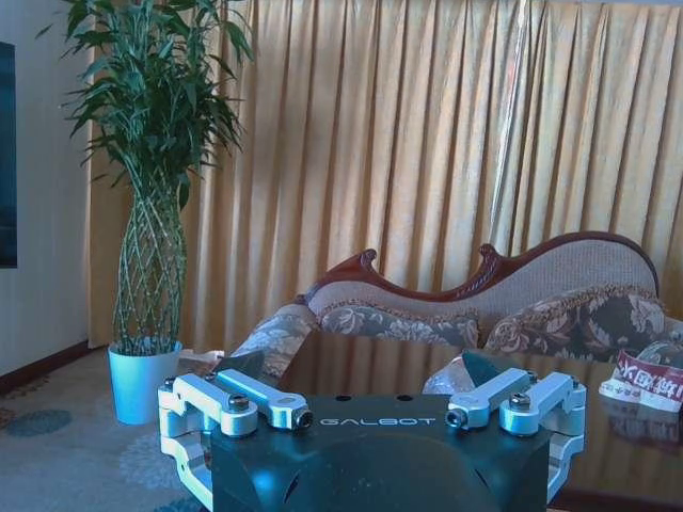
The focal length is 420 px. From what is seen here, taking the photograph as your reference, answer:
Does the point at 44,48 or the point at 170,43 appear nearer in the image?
the point at 170,43

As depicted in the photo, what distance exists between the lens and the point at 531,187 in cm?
249.2

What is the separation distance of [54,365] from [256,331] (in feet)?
5.43

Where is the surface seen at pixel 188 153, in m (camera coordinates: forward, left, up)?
(1.912, 0.706, 0.496)

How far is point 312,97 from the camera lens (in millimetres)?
2512

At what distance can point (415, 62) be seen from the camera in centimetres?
244.5

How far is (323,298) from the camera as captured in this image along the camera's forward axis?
2.01 m

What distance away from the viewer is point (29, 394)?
84.91 inches

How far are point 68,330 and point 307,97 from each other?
2052mm

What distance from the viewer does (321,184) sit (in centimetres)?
257.3

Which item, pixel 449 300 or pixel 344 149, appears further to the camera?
pixel 344 149

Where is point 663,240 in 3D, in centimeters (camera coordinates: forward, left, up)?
(245.6, -188.7, 12.5)

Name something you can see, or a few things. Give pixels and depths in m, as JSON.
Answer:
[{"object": "reddish-white wrapper", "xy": [645, 379], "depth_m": 0.655}, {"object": "white pot", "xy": [140, 379], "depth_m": 1.921}]

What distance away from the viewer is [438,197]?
2510mm

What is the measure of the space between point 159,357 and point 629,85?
2930mm

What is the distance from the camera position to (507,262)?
2022 mm

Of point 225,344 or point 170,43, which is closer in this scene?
point 170,43

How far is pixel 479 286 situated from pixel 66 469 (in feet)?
6.25
